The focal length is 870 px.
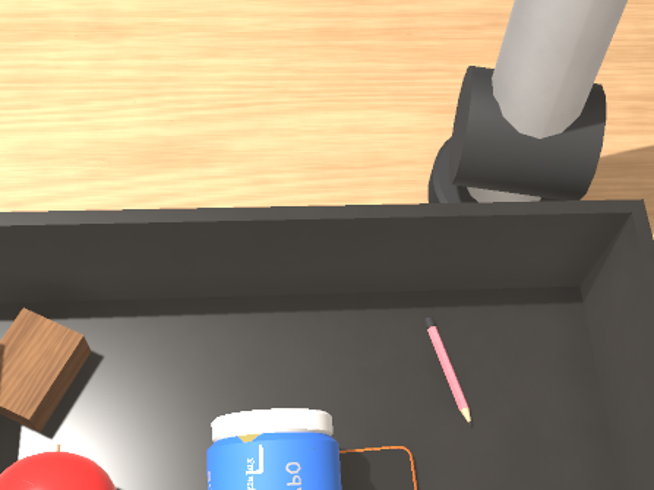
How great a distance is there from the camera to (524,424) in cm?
65.3

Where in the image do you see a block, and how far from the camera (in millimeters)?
(31,369), 622 millimeters

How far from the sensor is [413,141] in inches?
30.67

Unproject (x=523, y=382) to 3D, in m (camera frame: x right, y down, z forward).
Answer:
(0.153, 0.107, 0.669)

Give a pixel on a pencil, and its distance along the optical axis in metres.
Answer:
(448, 367), 0.664 metres

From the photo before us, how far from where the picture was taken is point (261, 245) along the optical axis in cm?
62.2

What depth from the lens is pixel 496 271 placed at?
68.0 centimetres

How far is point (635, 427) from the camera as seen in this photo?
23.90 inches

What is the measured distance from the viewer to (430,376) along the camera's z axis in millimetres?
668

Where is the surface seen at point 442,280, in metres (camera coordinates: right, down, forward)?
(0.092, 0.028, 0.688)

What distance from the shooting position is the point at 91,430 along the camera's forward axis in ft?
2.078

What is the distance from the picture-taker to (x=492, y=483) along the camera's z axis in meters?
0.629
